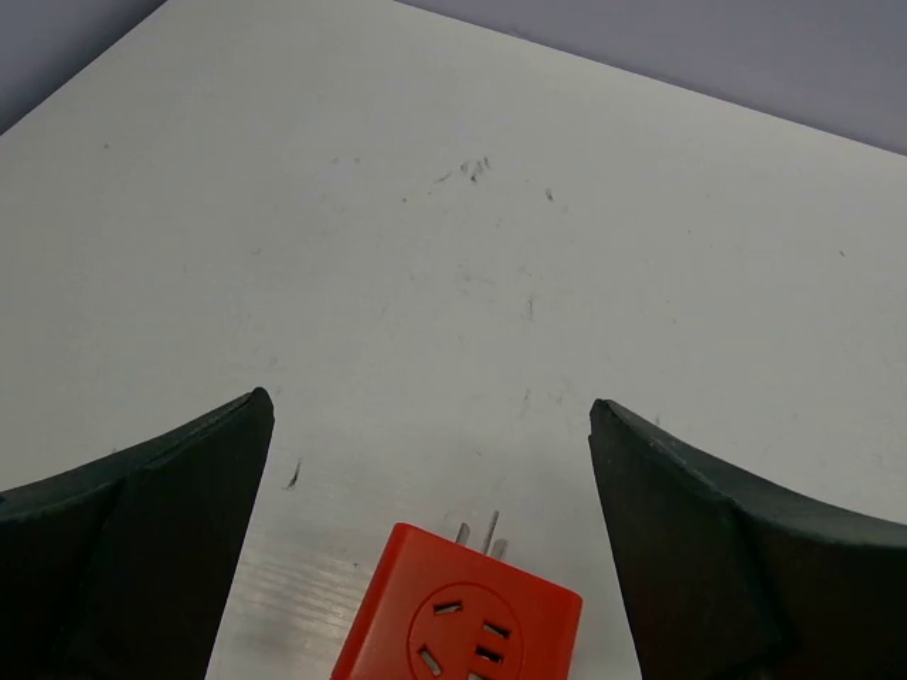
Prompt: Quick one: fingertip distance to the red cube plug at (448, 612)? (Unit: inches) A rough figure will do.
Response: About 2 in.

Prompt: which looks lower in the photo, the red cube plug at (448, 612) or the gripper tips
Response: The red cube plug at (448, 612).

